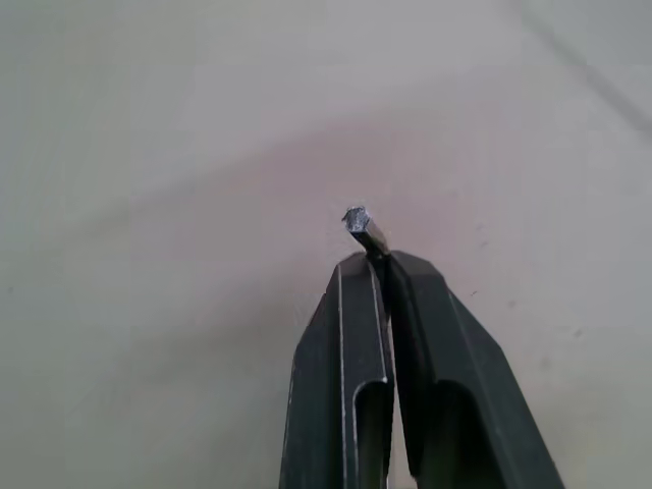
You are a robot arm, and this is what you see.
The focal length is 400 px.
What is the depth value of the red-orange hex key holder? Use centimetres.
no red-orange hex key holder visible
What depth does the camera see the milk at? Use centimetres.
milk not found
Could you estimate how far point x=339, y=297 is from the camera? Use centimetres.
7.5 cm
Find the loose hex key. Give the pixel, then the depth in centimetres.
x=364, y=229, 8.2 cm
